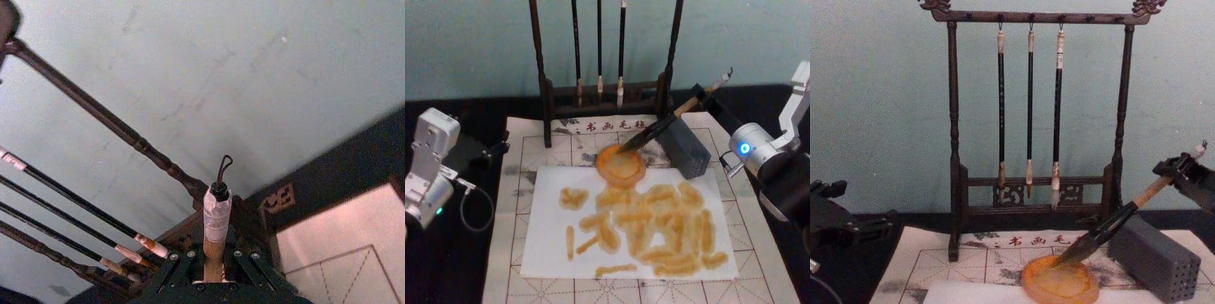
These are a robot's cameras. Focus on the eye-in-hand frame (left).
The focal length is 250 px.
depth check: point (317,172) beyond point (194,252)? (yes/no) Yes.
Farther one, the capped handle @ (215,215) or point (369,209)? Point (369,209).
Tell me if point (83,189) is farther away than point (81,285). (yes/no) No.
